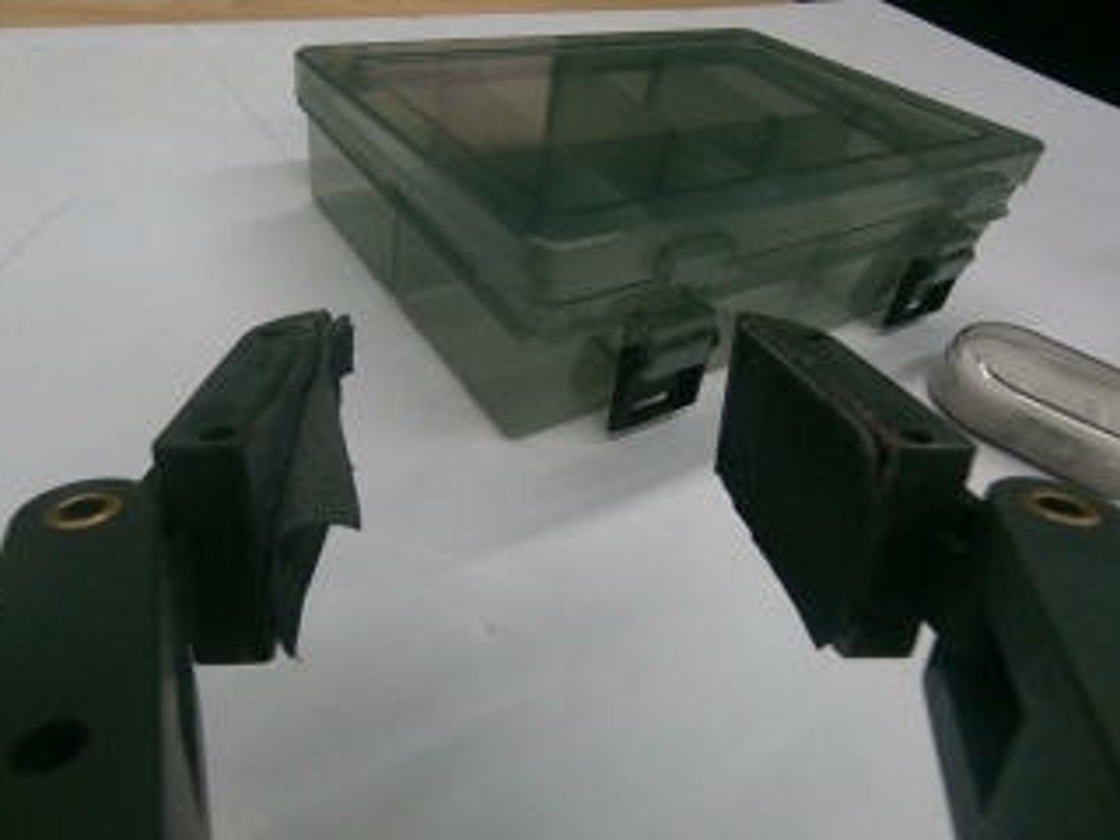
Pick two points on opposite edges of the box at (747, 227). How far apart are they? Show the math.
True span ≈ 20.5 cm
Edge pixels: (351, 242), (994, 218)
Span in pixels = √((994 − 351)² + (242 − 218)²) = 643 px
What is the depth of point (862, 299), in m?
0.240
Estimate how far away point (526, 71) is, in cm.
26.5
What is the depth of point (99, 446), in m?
0.166
